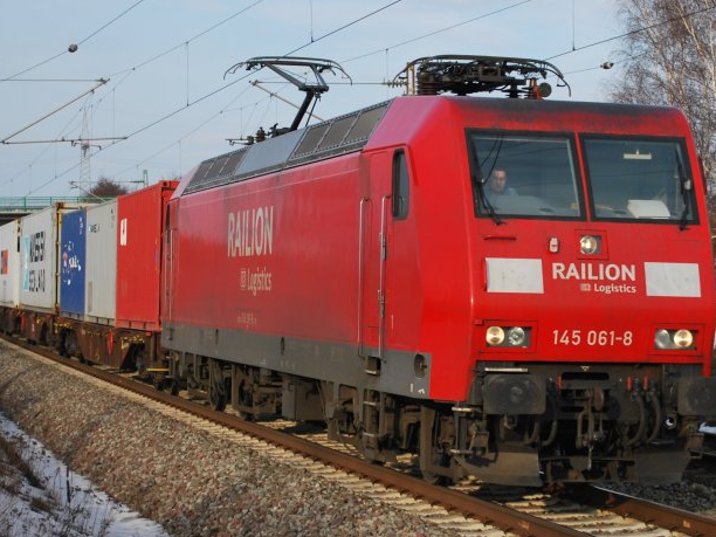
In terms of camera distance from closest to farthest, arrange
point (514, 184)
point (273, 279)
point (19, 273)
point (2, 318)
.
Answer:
point (514, 184)
point (273, 279)
point (19, 273)
point (2, 318)

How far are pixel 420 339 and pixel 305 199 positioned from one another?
3.55 m

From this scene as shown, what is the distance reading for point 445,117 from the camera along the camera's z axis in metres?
9.91

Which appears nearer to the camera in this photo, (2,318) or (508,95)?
(508,95)

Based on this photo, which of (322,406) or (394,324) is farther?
(322,406)

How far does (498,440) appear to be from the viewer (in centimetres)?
971

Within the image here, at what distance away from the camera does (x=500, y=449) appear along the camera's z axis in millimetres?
9672

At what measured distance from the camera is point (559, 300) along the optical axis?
9483 millimetres

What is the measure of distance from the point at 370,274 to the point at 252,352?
4190 millimetres

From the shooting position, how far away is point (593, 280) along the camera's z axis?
31.5ft

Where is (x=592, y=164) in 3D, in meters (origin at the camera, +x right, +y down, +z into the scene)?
(1.90, -0.84, 10.04)

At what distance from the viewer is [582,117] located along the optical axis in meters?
10.2

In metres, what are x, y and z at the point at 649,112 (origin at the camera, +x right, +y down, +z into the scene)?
(2.45, -1.31, 10.37)

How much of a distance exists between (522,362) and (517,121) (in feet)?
6.56

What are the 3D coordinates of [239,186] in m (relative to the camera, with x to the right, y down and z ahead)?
(-1.48, -1.02, 15.79)

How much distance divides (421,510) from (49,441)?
9.67 meters

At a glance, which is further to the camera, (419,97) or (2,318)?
(2,318)

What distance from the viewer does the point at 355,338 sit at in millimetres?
11421

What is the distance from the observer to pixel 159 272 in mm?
20678

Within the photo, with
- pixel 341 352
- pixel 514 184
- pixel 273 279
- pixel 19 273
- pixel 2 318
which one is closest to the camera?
pixel 514 184

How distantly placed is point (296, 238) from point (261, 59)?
5.95m

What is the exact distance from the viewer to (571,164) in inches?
395

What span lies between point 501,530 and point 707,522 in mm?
1568
